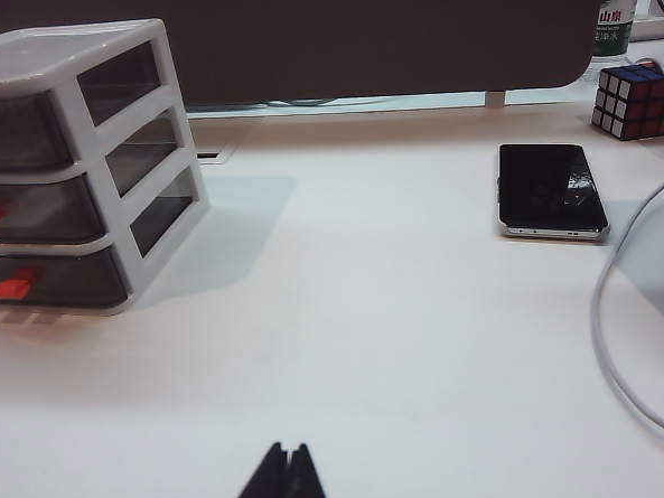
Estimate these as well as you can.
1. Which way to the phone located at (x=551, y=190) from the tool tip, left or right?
Right
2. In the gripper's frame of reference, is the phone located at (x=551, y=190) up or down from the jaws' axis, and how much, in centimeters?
Down 8.9 cm
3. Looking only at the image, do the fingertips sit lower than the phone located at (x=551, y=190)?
Yes
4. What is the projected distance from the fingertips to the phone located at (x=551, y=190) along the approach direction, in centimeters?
Around 34.4 cm
